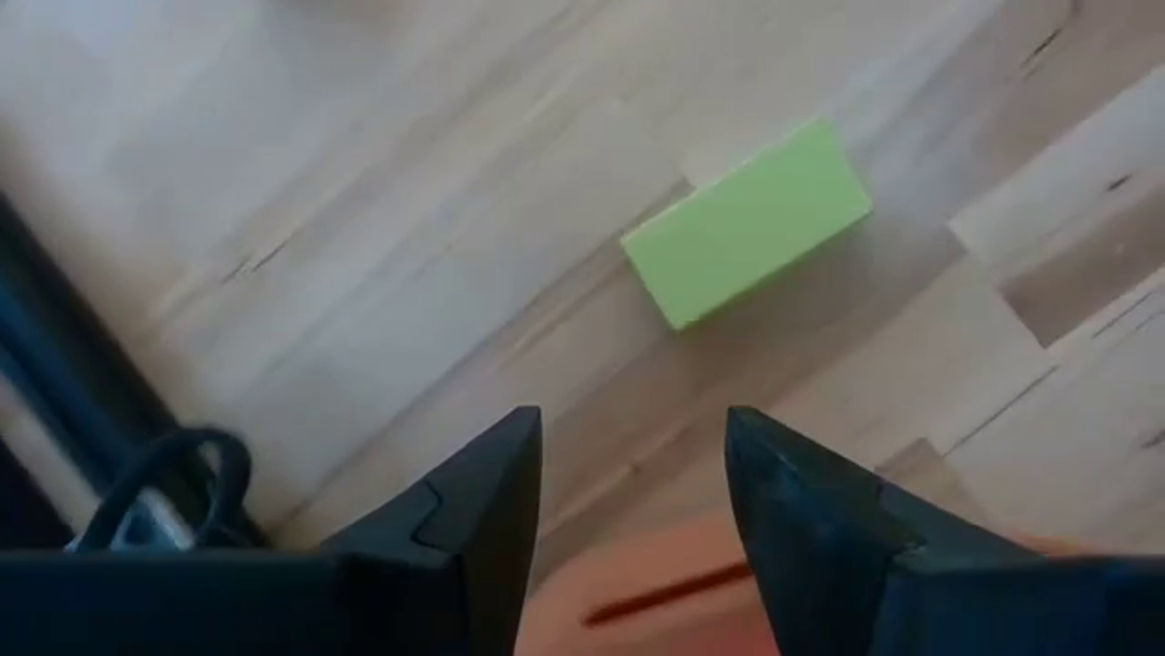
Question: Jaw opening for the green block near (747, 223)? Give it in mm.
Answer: Approx. 28 millimeters

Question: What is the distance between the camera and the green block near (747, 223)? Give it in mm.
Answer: Approx. 153 millimeters

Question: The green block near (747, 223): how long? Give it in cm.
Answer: Approx. 6 centimeters

